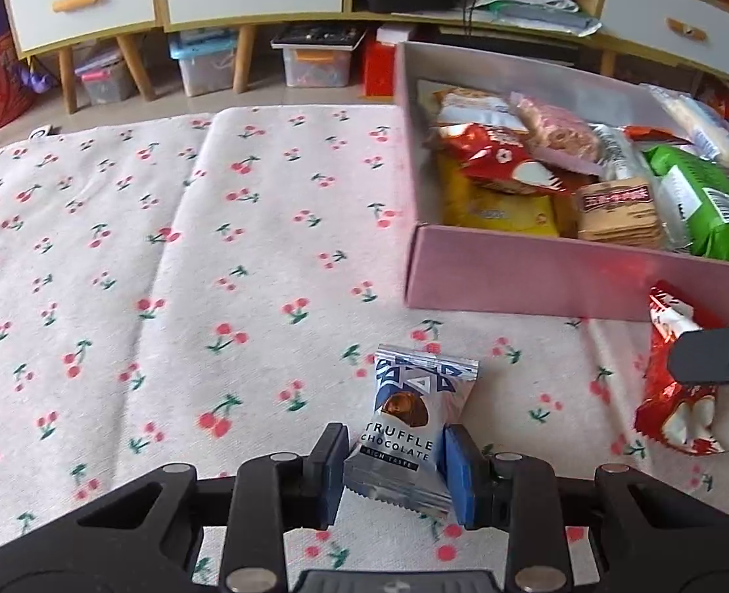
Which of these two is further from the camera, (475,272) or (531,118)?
(531,118)

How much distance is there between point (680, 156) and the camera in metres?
0.239

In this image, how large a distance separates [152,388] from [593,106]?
1.118ft

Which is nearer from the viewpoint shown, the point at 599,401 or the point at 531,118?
the point at 599,401

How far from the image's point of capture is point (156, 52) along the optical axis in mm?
991

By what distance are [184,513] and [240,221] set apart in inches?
7.05

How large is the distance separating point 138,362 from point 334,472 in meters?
0.108

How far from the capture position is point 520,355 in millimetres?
191

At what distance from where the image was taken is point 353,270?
21.9cm

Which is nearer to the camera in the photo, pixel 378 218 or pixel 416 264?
pixel 416 264

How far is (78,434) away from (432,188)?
199 mm

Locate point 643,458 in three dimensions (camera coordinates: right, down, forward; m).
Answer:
(0.109, 0.062, 0.161)

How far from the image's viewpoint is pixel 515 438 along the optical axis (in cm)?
16.7

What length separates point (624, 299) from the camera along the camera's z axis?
195 millimetres

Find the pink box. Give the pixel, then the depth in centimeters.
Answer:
(531,278), 18.7 centimeters

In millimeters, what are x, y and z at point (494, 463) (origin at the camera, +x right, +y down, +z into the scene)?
(29, 38, 104)

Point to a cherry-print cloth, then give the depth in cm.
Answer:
(137, 284), 21.1 cm

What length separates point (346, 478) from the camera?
0.135 meters

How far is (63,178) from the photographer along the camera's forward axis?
0.269m
